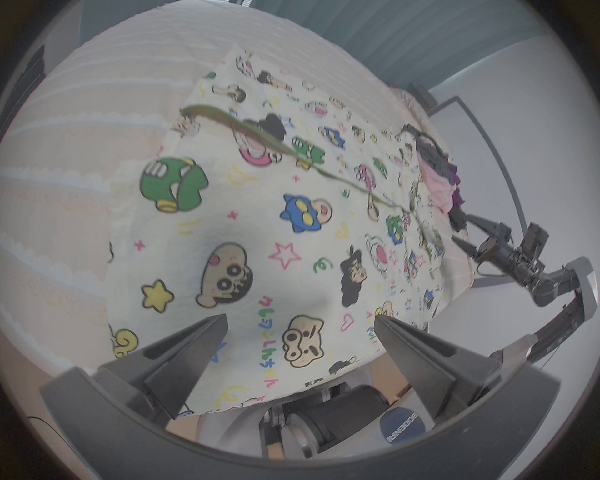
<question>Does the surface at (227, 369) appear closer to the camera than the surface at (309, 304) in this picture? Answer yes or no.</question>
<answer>yes</answer>
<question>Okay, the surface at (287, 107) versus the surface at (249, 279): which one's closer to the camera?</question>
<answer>the surface at (249, 279)</answer>
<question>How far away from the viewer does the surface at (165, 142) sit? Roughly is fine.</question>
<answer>about 4 in</answer>
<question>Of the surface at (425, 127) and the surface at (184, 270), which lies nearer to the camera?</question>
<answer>the surface at (184, 270)</answer>
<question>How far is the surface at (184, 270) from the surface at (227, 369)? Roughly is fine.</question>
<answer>about 3 in</answer>
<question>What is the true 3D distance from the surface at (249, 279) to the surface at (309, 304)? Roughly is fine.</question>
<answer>about 2 in</answer>
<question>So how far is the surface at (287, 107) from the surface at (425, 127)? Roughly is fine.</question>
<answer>about 43 in</answer>
